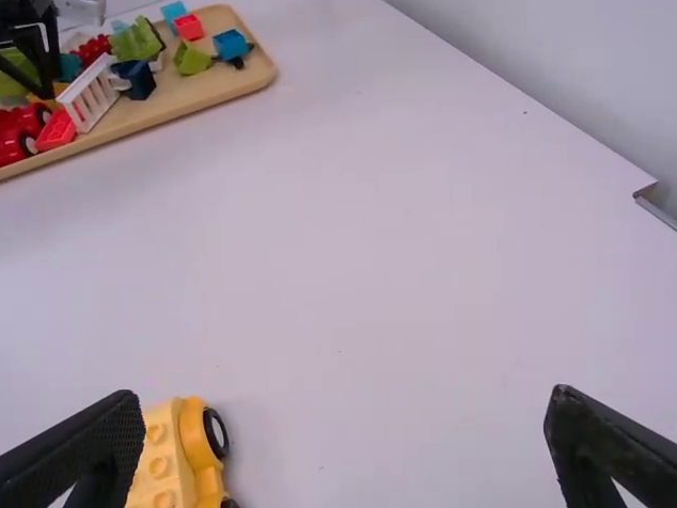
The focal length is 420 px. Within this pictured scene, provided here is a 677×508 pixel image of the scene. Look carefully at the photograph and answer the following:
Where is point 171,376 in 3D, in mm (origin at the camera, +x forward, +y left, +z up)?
(264, 106, -78)

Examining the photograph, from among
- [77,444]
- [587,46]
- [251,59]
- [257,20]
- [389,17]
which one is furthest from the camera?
[257,20]

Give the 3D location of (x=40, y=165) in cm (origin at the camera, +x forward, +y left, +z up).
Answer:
(43.1, 30.9, 9.1)

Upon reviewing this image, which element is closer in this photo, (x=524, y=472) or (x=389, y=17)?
(x=524, y=472)

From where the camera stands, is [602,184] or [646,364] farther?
[602,184]

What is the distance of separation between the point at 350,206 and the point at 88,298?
0.699 ft

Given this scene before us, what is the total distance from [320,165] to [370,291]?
14.4 centimetres

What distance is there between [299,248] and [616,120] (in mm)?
292

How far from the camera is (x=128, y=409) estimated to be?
8.9 centimetres

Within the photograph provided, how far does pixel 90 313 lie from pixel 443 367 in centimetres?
25.2

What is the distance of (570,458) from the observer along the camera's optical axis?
8.4 centimetres

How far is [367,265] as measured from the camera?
300mm

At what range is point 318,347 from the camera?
264 mm

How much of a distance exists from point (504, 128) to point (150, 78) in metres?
0.398

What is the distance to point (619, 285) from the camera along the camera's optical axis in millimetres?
264

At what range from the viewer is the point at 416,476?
0.211m

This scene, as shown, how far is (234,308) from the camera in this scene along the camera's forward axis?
291 millimetres

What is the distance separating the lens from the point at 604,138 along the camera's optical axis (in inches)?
14.62

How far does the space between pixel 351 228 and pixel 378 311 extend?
0.250ft

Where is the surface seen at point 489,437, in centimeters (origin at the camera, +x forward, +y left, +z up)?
(21.8, -8.0, -9.7)

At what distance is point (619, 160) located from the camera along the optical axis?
0.336 m

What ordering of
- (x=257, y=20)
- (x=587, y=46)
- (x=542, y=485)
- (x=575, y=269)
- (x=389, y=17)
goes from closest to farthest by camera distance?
1. (x=542, y=485)
2. (x=575, y=269)
3. (x=587, y=46)
4. (x=389, y=17)
5. (x=257, y=20)

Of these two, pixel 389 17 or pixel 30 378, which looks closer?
pixel 30 378
